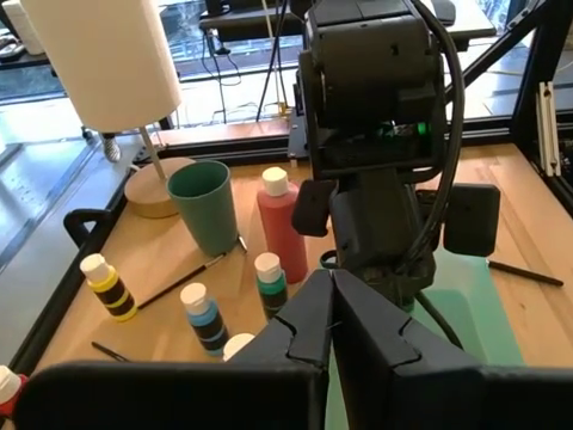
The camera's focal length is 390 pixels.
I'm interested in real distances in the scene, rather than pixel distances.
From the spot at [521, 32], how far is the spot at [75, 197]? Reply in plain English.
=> The Euclidean distance from the spot at [521, 32] to the spot at [75, 197] measures 240.0 cm.
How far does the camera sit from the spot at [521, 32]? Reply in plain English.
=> The picture puts the spot at [521, 32] at a depth of 57.1 cm.
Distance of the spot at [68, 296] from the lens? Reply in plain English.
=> The spot at [68, 296] sits 54.2 cm from the camera.
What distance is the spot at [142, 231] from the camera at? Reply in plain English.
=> The z-distance from the camera to the spot at [142, 231] is 64.3 cm.
